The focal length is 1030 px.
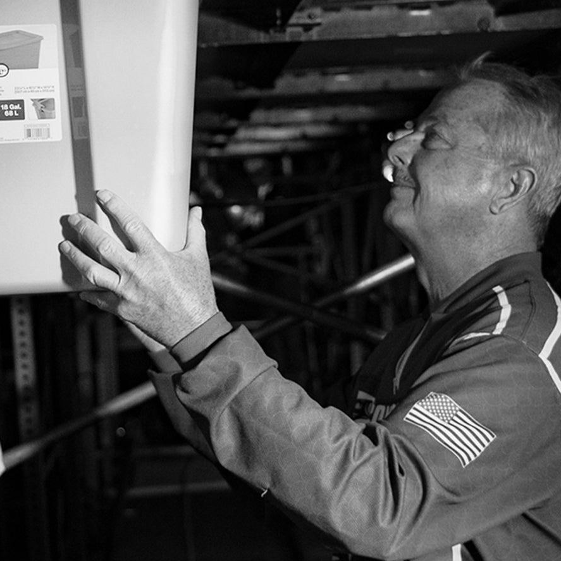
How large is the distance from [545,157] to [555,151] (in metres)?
0.03

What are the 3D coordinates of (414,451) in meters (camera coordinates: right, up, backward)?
(0.17, -0.22, -1.32)

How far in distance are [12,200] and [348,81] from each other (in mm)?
1942

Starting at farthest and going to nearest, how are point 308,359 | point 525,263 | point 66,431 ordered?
point 308,359 → point 66,431 → point 525,263

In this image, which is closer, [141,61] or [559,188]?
[141,61]

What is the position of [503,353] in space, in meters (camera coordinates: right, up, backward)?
(0.31, -0.10, -1.47)

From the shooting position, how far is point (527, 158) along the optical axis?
1.76m

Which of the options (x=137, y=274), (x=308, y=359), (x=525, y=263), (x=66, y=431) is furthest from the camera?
(x=308, y=359)

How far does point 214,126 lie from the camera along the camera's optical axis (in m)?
4.03

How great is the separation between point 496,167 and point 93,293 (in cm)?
76

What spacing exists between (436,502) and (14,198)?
26.0 inches

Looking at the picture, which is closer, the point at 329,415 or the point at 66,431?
the point at 329,415

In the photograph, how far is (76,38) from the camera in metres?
1.28

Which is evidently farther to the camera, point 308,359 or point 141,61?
point 308,359

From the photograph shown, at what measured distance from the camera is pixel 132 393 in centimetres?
261

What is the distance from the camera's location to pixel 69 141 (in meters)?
1.29

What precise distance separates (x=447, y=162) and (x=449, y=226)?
4.3 inches

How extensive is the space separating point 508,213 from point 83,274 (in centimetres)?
80

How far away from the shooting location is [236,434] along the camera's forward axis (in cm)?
129

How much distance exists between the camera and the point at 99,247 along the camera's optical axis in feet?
4.13

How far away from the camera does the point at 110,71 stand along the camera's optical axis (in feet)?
4.21

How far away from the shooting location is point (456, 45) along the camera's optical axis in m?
2.77

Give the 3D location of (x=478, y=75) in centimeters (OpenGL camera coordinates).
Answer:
(35, 37, -185)
